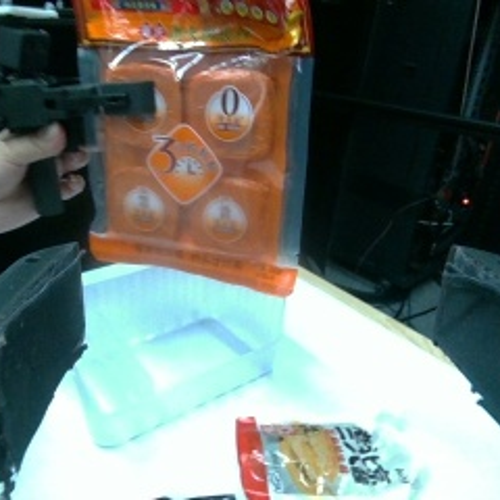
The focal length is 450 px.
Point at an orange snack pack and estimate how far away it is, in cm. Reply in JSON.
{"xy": [196, 171], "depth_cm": 34.8}
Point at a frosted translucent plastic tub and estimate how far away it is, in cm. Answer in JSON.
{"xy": [182, 328], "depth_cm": 57.4}
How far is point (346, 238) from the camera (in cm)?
182.3
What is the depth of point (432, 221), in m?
1.799
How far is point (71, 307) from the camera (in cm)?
8.9
